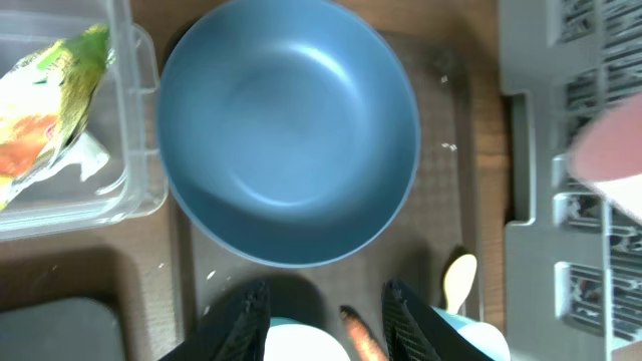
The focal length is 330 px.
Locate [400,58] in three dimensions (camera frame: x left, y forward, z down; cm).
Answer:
(-7.9, 33.1, -12.5)

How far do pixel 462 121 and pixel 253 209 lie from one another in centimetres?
24.9

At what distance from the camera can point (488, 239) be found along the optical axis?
376 millimetres

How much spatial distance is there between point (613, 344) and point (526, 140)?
0.212 meters

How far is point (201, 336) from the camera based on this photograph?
61mm

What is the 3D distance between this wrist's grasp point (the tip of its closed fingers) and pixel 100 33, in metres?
0.164

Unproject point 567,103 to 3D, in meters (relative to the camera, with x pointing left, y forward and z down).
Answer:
(-0.247, 0.327, -0.078)

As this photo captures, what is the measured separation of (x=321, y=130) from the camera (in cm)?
29.5

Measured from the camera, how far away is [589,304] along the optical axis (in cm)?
31.3

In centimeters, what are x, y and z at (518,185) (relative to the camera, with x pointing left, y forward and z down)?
(-22.8, 38.0, 0.5)

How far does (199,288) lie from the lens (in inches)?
10.07

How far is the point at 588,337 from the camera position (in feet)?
1.021

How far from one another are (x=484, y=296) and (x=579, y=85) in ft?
0.783

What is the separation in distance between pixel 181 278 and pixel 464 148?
31.1 cm

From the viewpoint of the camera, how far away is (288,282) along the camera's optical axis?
284 millimetres

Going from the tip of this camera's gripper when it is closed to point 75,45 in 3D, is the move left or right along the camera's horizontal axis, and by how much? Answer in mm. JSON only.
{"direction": "left", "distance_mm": 120}

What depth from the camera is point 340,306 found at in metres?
0.303

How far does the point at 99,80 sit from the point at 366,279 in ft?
0.854

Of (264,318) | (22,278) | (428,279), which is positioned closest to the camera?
(264,318)

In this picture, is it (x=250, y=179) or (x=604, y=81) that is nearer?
(x=250, y=179)

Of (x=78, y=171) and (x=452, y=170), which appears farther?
(x=452, y=170)

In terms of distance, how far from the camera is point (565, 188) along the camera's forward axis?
331 mm

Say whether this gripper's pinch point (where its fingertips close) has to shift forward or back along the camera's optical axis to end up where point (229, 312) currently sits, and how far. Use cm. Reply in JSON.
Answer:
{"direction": "back", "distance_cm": 2.4}

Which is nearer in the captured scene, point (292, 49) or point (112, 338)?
point (112, 338)

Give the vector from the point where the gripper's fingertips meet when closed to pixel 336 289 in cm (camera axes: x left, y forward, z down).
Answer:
(-1.3, 20.6, 6.6)

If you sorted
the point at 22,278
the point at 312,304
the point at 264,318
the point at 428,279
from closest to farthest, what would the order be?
the point at 264,318, the point at 22,278, the point at 312,304, the point at 428,279

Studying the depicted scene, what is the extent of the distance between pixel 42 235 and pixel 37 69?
110 millimetres
